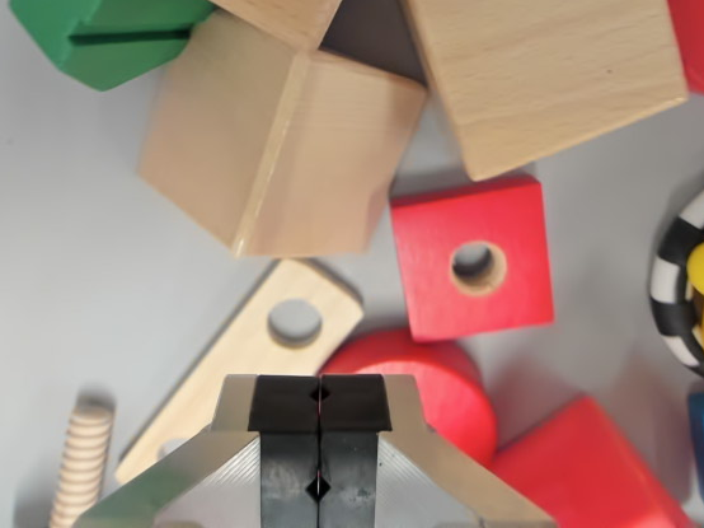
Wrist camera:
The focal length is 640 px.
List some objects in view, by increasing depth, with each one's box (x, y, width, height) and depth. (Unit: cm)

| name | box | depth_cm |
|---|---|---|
| natural wooden block | [140, 11, 286, 245] | 12.5 |
| red square wooden block | [493, 397, 201, 131] | 14.8 |
| red round wooden disc | [322, 330, 175, 136] | 15.7 |
| red square wooden block | [391, 177, 163, 165] | 15.9 |
| natural wooden block | [116, 261, 247, 222] | 16.4 |
| wooden threaded screw | [50, 406, 63, 122] | 16.6 |

